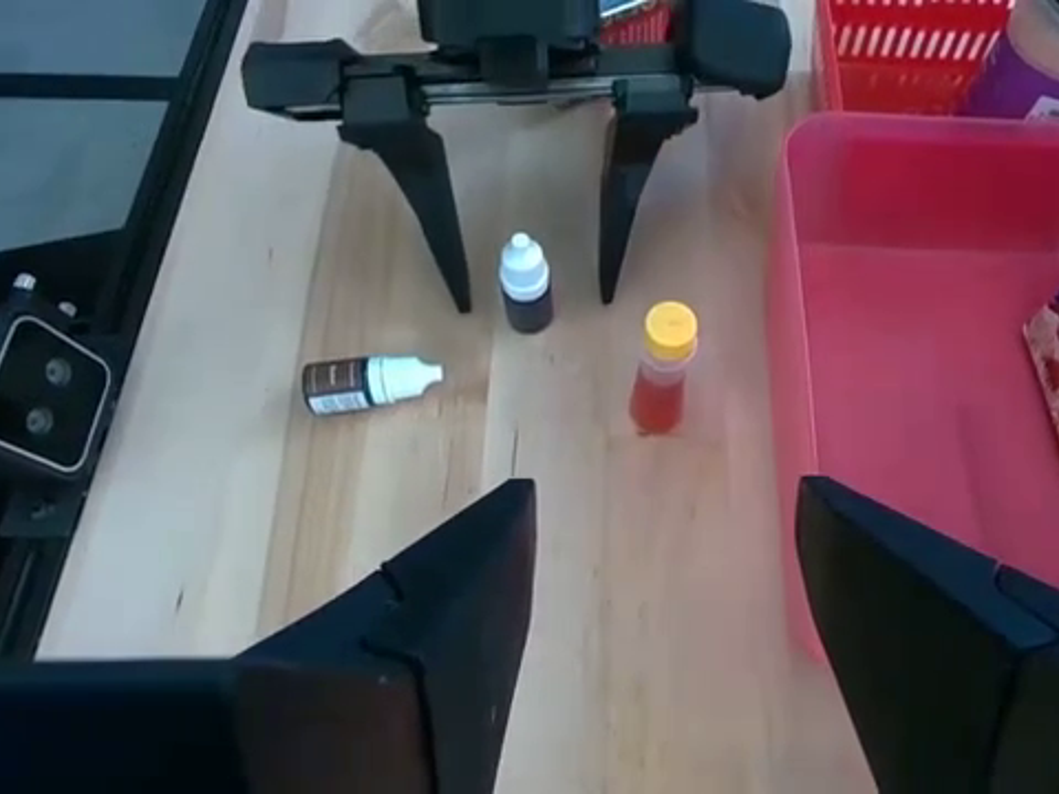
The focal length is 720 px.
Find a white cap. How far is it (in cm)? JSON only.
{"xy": [521, 256], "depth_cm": 25.0}
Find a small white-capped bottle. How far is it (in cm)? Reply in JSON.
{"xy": [349, 384], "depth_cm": 25.6}
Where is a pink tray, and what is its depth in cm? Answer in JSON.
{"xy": [949, 212], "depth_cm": 28.3}
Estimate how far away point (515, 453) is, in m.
0.264
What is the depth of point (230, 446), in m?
0.263
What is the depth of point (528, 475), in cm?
26.0
